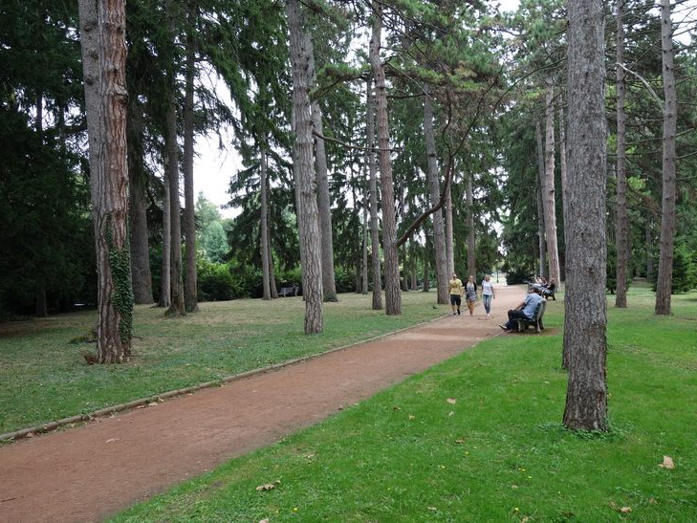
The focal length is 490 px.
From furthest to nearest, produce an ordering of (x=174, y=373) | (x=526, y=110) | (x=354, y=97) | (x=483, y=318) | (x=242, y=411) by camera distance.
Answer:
(x=526, y=110)
(x=354, y=97)
(x=483, y=318)
(x=174, y=373)
(x=242, y=411)

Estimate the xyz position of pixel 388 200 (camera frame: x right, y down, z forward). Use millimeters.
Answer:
(1597, -2422, 19519)

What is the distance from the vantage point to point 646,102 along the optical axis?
855 inches

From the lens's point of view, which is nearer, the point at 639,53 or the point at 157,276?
the point at 639,53

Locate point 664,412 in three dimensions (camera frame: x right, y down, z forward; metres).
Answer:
(3.71, 1.78, 5.72)

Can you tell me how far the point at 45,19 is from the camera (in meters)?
18.1

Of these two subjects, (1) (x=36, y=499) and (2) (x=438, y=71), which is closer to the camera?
(1) (x=36, y=499)

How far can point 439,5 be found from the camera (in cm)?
2032

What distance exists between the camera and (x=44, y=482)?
4630 mm

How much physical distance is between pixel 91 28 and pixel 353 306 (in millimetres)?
16195

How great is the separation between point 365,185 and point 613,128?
17608mm

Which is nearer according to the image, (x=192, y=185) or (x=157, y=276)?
(x=192, y=185)

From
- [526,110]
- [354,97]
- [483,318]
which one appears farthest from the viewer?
[526,110]

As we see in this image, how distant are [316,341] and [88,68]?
8.67 metres

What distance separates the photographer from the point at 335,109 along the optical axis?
28.2 m

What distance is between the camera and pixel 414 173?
37.2 meters

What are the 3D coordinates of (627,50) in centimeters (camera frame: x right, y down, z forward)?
(1221, -924, 2134)

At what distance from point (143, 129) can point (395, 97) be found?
1081 centimetres

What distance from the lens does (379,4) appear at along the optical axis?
53.6 ft

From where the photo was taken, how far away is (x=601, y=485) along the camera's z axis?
391cm

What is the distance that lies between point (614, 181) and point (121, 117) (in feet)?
88.1

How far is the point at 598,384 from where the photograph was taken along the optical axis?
504cm

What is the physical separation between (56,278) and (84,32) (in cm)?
782
